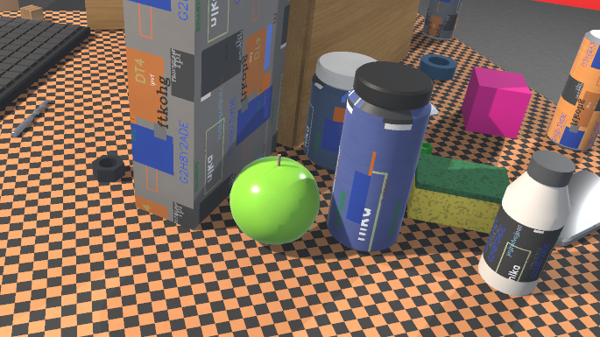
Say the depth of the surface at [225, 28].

Approx. 16.2 in

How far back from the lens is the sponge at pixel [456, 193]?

Approx. 19.4 in

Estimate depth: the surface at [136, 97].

Approx. 16.8 in

